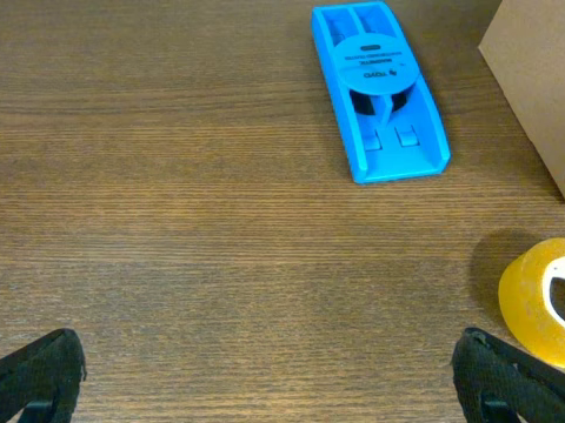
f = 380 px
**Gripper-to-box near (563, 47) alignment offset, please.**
Right: 6.0in; up: 2.5in.

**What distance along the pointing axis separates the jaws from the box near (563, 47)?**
5.7in.

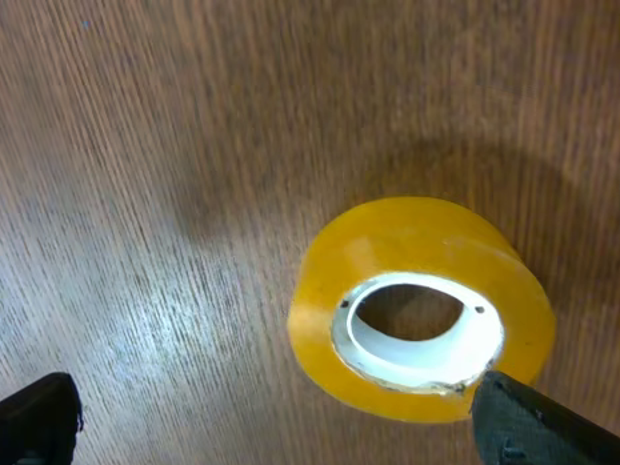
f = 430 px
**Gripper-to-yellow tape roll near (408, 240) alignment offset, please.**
Right: 1.1in; up: 1.3in.

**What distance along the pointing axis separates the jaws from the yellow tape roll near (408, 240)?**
0.4in.

